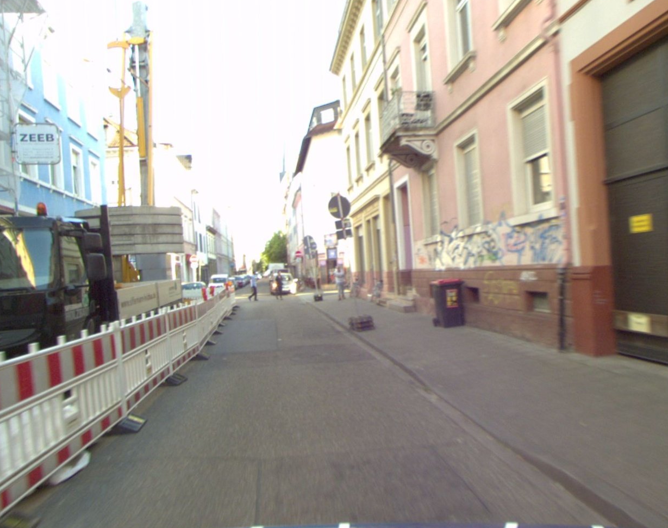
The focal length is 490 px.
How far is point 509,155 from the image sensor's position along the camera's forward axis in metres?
8.52

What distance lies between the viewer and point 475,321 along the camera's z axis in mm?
10115

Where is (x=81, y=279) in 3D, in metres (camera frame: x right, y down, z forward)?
(-3.26, 0.21, 6.51)

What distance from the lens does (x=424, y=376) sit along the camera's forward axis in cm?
720

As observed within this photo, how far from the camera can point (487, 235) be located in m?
9.60

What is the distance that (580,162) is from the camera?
651 cm

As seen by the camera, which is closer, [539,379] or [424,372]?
[539,379]

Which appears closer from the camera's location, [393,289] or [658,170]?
[658,170]

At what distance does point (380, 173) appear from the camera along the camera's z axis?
1833 cm

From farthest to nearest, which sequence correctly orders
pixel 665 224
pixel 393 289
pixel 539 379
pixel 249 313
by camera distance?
1. pixel 249 313
2. pixel 393 289
3. pixel 539 379
4. pixel 665 224

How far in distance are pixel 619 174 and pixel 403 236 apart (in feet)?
32.3

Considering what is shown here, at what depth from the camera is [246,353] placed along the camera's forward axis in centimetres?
1060

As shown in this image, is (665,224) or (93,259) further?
(93,259)

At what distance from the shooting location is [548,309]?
7.76 m

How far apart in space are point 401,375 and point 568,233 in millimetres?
3164

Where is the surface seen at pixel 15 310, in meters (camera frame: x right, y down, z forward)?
(-3.88, 0.58, 6.13)

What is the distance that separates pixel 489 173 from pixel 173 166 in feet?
123

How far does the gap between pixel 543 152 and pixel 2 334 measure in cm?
793

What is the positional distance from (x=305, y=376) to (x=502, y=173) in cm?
494

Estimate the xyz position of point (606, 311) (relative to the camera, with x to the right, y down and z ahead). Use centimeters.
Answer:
(358, 63, 637)

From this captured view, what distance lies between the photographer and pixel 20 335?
6131mm

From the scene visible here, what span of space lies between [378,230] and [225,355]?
36.6 ft

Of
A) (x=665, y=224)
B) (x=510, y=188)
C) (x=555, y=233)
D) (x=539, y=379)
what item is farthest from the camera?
(x=510, y=188)
